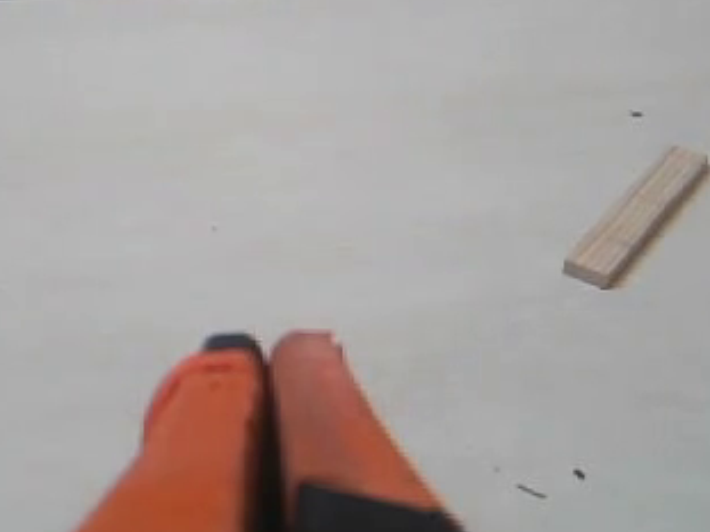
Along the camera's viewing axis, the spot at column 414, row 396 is 0.400 m out.
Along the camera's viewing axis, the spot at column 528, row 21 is 0.651 m out.
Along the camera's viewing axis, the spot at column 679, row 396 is 0.406 m out.
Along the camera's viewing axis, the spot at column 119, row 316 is 0.428 m out.
